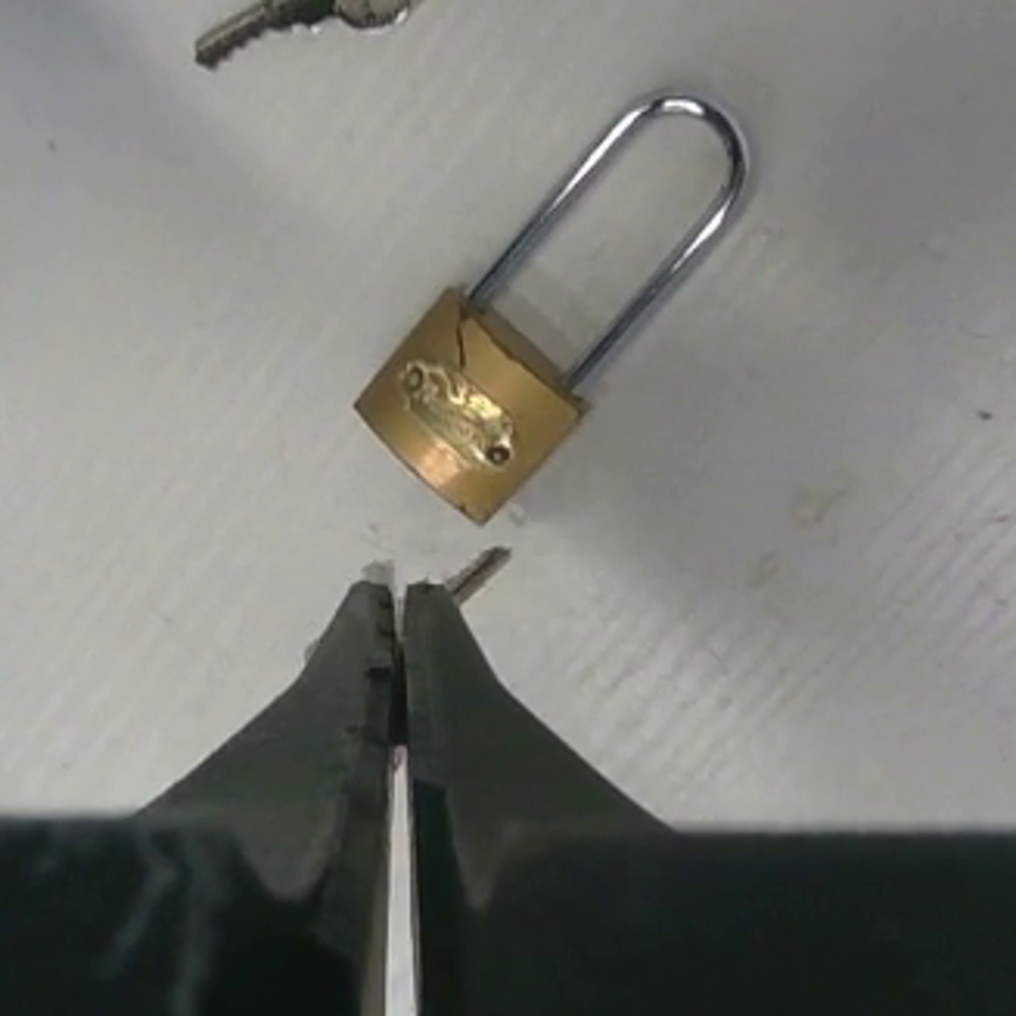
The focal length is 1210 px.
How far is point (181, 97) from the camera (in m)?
0.21
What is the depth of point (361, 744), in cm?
9.4
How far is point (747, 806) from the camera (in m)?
0.20
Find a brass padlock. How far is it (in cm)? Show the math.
Location: (467, 405)
Endpoints: (416, 469), (725, 109)
Size in pixels = sqrt((725 - 416)^2 + (469 - 109)^2) = 474 px
True size: about 7.3 cm
Depth = focal length * true size / size in pixels = 1210 * 7.3 / 474 = 18.6 cm
